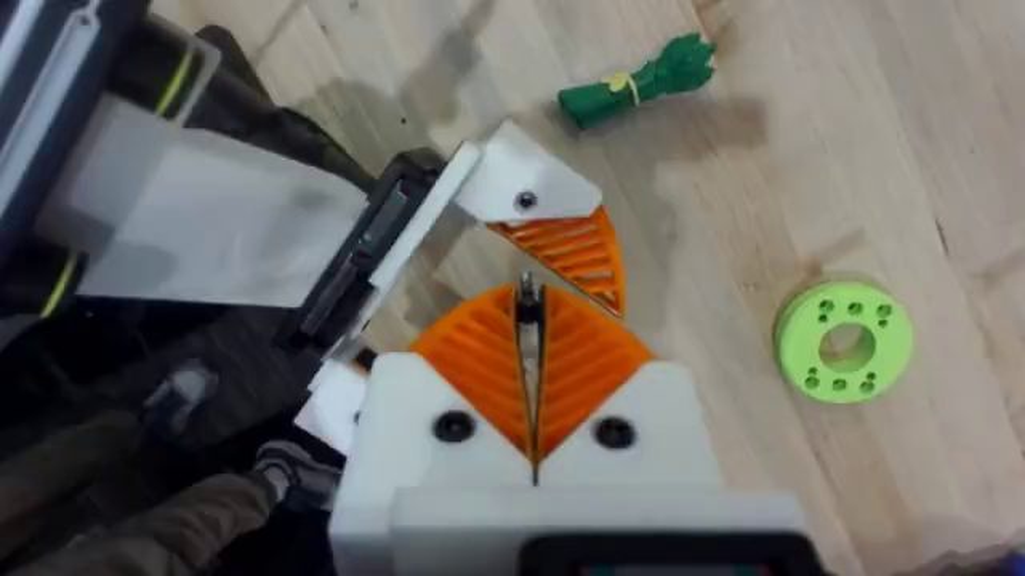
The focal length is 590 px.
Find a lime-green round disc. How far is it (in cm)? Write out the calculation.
Position in the image: (844, 376)
Edges: (843, 280), (843, 402)
Apparent span = 402 - 280 = 122 px
Real span ≈ 9.0 cm
Distance from the camera = focal length · real span / apparent span = 590 · 9.0 / 122 = 43.5 cm
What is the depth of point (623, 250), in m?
0.428
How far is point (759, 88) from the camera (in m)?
0.393
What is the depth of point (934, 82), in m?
0.383
